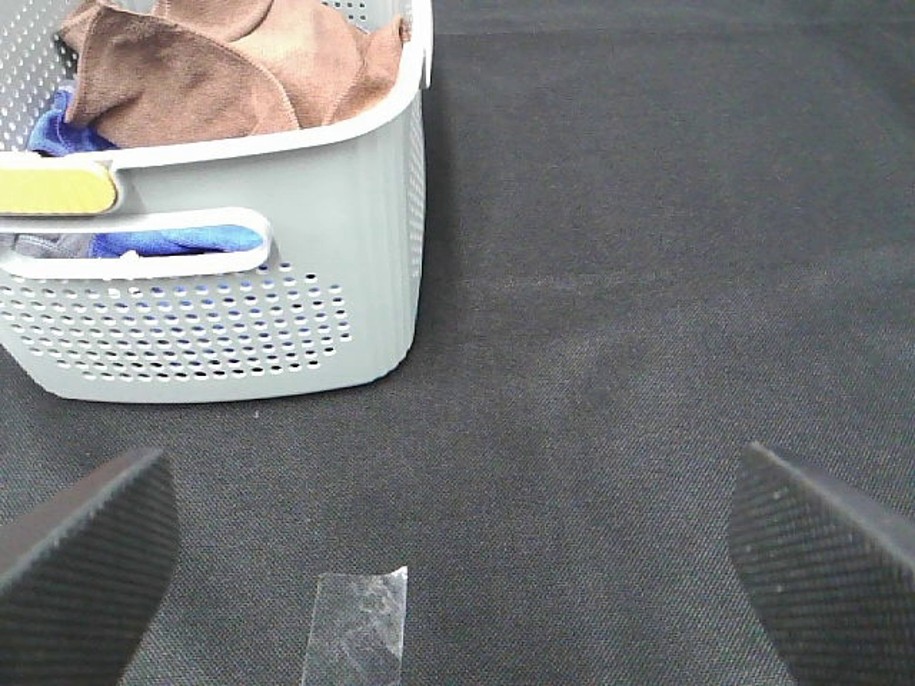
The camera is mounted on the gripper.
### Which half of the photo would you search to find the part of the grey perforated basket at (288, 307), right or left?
Left

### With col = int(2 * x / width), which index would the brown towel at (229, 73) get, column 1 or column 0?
Column 0

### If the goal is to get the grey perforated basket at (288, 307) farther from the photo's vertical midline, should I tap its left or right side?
Right

